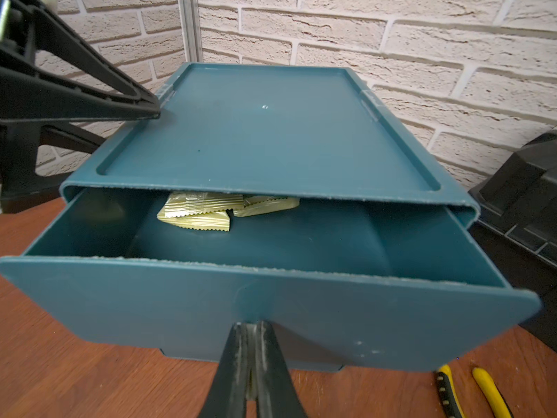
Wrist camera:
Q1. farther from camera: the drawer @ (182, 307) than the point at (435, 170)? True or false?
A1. false

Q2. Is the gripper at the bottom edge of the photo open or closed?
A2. Closed

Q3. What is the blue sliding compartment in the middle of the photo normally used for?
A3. Storing small items

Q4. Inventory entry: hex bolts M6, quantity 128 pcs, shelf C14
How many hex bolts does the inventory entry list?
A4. The entry lists 128 pcs of M6 hex bolts.

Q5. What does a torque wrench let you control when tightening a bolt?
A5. How much torque is applied

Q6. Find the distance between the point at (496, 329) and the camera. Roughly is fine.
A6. 9 cm

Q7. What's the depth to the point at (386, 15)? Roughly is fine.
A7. 42 cm

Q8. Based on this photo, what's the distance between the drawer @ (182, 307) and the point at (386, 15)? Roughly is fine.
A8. 53 cm

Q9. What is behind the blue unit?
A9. A white brick-patterned wall is behind the blue unit.

